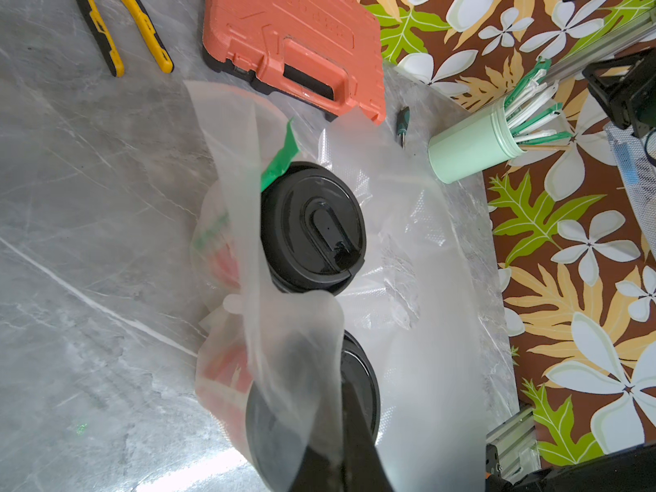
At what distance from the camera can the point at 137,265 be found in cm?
27.1

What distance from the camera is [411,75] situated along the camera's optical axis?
2.049ft

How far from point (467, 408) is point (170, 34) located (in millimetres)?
698

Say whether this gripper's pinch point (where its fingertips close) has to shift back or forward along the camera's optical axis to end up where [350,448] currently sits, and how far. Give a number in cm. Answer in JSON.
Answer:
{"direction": "back", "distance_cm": 2.9}

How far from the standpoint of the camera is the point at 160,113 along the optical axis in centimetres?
30.4

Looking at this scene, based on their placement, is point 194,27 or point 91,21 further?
point 194,27

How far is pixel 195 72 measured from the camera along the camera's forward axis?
33.2 centimetres

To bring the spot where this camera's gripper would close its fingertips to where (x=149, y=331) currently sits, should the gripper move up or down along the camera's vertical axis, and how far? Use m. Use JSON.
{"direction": "down", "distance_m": 0.026}

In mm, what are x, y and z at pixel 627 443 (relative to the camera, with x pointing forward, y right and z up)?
(522, 587, -362)

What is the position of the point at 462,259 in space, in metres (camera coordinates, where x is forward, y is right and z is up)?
(0.597, 0.296, -0.028)

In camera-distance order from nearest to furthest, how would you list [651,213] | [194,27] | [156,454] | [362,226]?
1. [362,226]
2. [156,454]
3. [194,27]
4. [651,213]

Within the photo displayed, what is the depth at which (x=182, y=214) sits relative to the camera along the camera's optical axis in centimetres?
30.0

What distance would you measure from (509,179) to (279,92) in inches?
25.81

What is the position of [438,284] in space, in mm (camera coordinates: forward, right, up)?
(535, 217, -70)

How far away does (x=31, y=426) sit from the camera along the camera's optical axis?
21.8cm

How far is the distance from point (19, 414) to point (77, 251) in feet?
0.39

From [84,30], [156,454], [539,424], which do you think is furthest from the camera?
[539,424]

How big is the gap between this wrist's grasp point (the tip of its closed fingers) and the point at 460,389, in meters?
0.51

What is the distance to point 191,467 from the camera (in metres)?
0.27

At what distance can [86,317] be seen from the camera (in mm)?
245

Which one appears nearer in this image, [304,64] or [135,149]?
[135,149]

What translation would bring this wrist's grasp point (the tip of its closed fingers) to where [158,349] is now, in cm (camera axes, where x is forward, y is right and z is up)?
(17.4, -16.4, -4.3)

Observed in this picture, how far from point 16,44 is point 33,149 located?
0.291ft

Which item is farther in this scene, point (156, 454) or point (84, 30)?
point (84, 30)

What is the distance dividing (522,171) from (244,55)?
71.9 cm

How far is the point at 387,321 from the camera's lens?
17.37 inches

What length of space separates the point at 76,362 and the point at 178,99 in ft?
0.86
